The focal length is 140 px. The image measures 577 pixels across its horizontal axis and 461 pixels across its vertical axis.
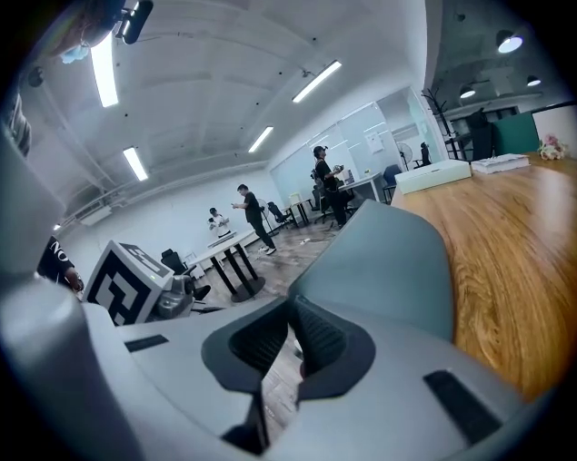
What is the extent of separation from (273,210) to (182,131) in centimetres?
356.0

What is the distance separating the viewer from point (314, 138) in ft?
11.70

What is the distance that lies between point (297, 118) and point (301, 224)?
3437 mm

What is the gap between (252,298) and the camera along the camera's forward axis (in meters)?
1.70

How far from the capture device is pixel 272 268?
2.36 metres

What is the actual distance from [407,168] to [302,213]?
3.38 metres

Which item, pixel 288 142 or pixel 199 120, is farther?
pixel 288 142

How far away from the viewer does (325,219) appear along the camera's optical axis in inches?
154.43

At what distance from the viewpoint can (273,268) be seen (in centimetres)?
233.8

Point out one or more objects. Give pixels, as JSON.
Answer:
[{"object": "grey cover", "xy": [388, 263]}]

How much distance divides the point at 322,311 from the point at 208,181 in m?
5.16

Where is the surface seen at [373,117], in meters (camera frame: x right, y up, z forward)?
(1.999, 2.668, 2.366)

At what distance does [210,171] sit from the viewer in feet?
13.08

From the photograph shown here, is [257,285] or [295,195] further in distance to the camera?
[295,195]

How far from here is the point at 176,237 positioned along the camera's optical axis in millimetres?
3488

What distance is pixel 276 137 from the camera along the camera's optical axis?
436.2cm

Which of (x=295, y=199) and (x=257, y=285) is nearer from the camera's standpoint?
(x=257, y=285)

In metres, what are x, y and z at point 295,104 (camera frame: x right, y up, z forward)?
(0.193, 3.617, 3.132)
